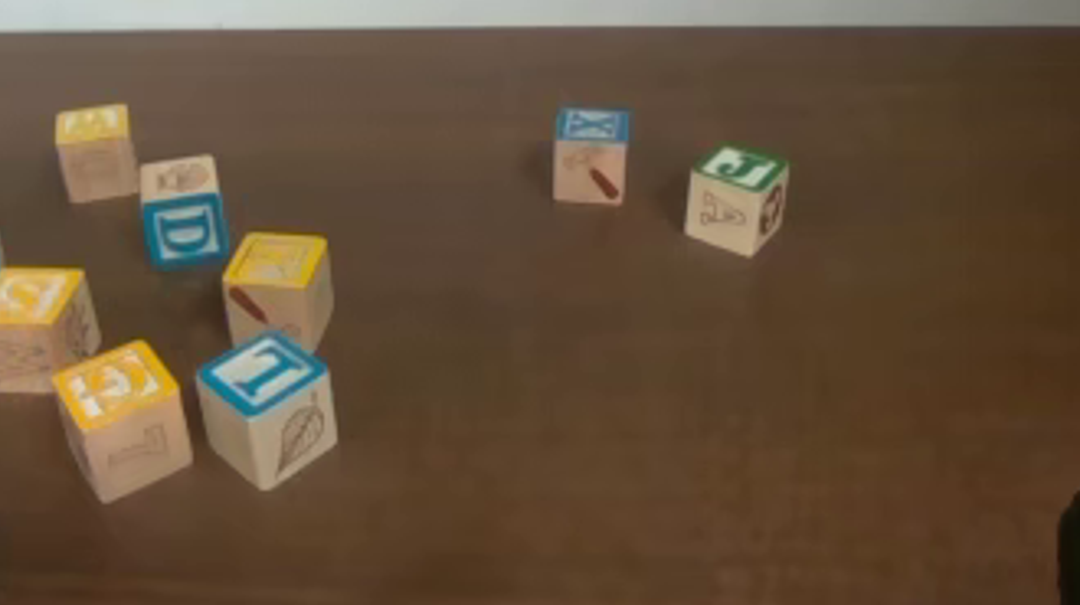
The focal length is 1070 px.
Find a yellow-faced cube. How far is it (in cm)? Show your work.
Pixel: (31, 318)
Edges: (32, 269), (32, 390)
Span in the image = 390 - 269 = 121 px
Physical span ≈ 4.1 cm
Distance from the camera = focal length · physical span / span in the image = 1070 · 4.1 / 121 = 36.3 cm
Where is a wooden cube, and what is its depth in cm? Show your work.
Pixel: (270, 413)
Edges: (210, 446), (325, 369)
Span in the image = √((325 - 210)² + (446 - 369)²) = 138 px
Physical span ≈ 4.3 cm
Distance from the camera = focal length · physical span / span in the image = 1070 · 4.3 / 138 = 33.3 cm
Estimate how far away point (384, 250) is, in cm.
43.6
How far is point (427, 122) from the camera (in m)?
0.53
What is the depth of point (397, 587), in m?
0.29
